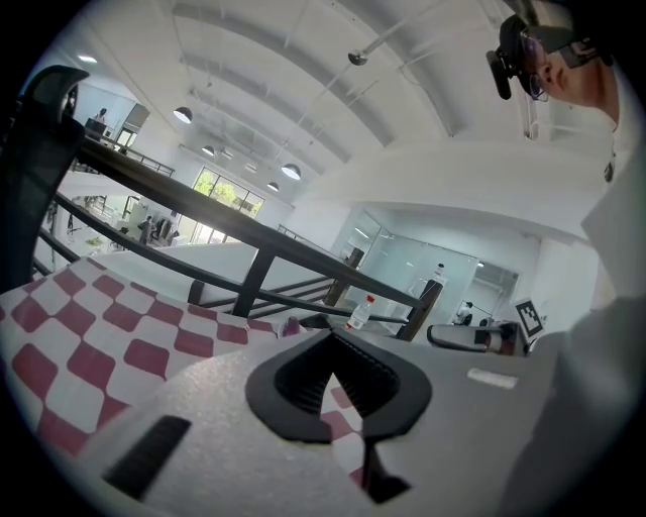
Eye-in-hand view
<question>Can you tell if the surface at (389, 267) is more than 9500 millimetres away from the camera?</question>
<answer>No.</answer>
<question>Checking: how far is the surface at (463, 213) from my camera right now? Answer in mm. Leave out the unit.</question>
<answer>1525</answer>
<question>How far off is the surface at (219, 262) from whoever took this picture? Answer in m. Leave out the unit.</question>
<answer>1.674</answer>
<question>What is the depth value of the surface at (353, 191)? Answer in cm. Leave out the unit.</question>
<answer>336.4</answer>
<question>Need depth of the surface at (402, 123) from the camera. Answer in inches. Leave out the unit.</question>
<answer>88.8</answer>
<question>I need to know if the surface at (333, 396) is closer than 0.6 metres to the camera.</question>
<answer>Yes.</answer>
